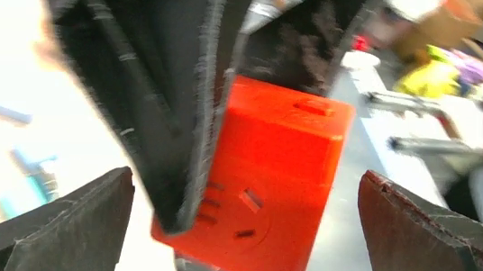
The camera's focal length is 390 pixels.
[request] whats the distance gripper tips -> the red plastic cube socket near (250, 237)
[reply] 30 millimetres from the fingertips.
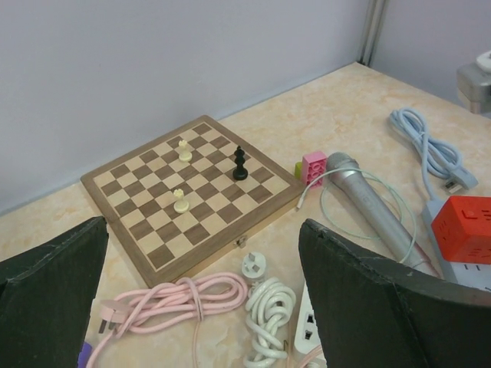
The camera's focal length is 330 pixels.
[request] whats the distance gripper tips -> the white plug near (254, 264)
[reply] 293 millimetres from the fingertips.
